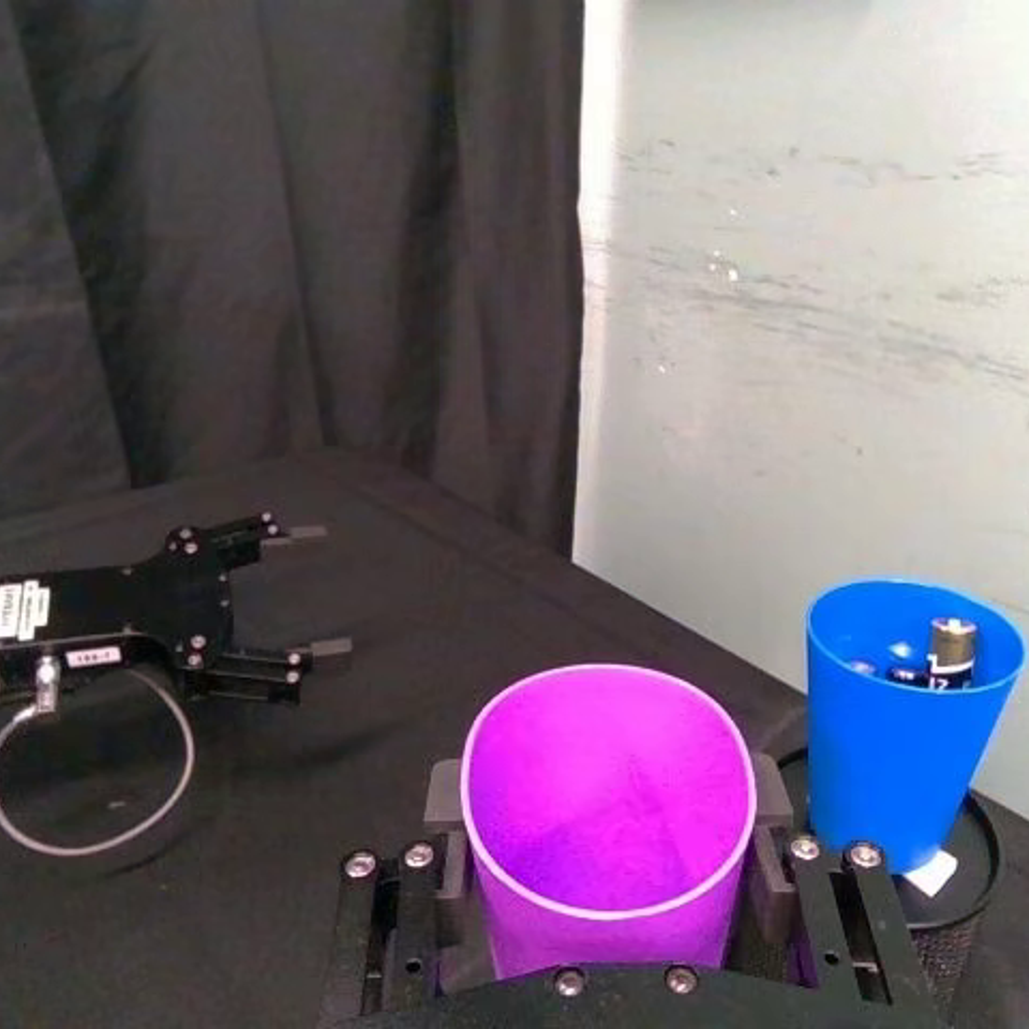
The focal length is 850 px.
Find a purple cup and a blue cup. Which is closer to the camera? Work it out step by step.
Purple cup: pixel (607, 772), depth ≈ 17.0 cm
Blue cup: pixel (897, 751), depth ≈ 24.5 cm
Depths: 17.0 < 24.5
Closer to the camera: purple cup
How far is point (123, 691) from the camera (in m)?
0.519
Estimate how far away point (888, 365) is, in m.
0.735
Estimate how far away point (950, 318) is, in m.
0.682
